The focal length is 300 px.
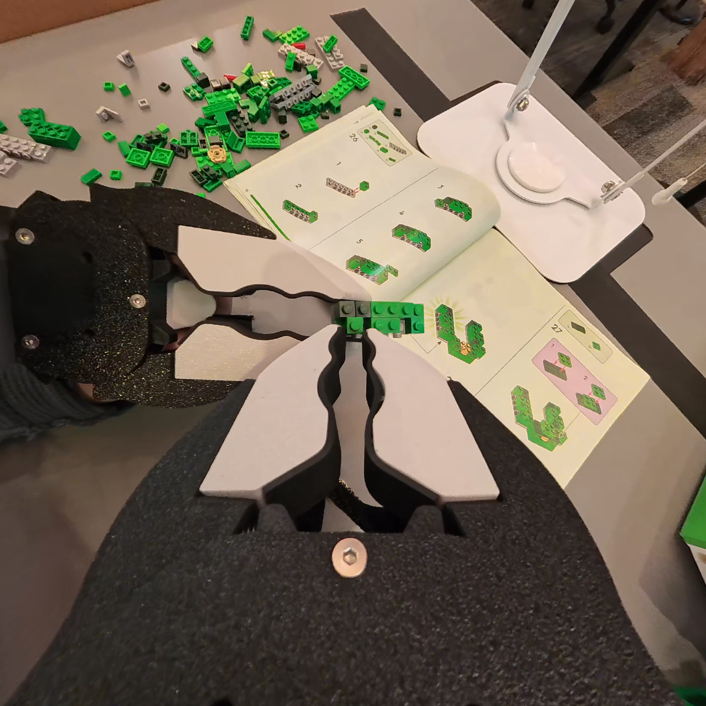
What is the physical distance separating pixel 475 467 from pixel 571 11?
258.9 centimetres

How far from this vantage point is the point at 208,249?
129 millimetres

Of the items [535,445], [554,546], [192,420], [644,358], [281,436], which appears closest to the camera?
[554,546]

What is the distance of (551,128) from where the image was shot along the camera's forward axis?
0.335m

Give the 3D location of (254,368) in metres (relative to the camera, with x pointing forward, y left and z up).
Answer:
(0.141, 0.047, -0.007)

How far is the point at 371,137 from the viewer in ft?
1.009

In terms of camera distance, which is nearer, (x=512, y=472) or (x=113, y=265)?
(x=512, y=472)

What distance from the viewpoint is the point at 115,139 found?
27.6 centimetres

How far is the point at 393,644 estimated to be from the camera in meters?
0.041

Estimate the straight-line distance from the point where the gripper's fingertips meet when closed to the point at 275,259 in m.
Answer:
0.049

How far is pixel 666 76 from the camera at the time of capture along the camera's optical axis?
1490mm

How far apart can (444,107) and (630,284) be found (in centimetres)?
27.4

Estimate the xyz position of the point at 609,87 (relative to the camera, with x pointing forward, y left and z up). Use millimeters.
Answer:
(1422, -1233, 1276)

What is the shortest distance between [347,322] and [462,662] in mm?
120

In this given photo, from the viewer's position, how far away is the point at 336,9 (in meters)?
0.356

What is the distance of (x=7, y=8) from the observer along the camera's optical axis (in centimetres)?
27.6

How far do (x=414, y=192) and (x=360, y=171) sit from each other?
0.201ft

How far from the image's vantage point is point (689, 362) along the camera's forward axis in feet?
0.916

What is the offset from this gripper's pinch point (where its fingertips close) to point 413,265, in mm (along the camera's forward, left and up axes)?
(105, -51, 64)

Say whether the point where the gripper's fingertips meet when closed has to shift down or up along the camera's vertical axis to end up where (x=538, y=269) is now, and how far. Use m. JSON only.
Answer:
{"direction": "up", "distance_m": 0.071}

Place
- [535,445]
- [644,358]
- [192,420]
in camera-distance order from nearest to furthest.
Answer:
[192,420] → [535,445] → [644,358]

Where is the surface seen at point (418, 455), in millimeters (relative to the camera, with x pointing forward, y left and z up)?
(71, -16, -25)

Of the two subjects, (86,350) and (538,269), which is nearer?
(86,350)

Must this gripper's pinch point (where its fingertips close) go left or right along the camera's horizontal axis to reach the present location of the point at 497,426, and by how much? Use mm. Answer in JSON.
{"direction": "right", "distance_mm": 39}

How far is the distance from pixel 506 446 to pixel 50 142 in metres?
0.416

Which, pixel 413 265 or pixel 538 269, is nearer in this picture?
pixel 413 265

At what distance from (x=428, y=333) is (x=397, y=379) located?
0.171m
